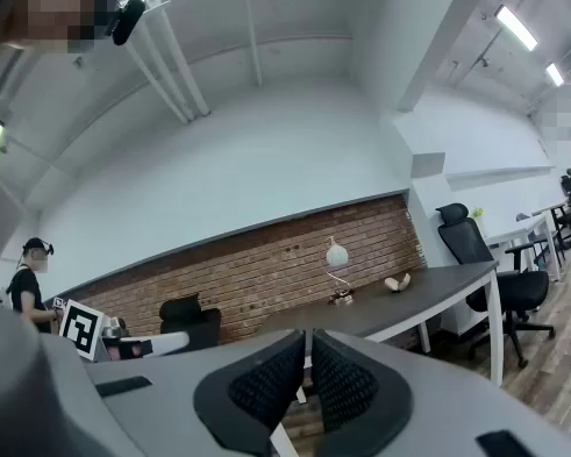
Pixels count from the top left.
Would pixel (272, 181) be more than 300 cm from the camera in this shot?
no
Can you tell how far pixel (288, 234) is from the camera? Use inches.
about 56 in
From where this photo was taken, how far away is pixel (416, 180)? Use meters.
about 1.24 m
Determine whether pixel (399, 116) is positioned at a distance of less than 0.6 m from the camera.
no
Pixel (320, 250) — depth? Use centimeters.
about 135 cm
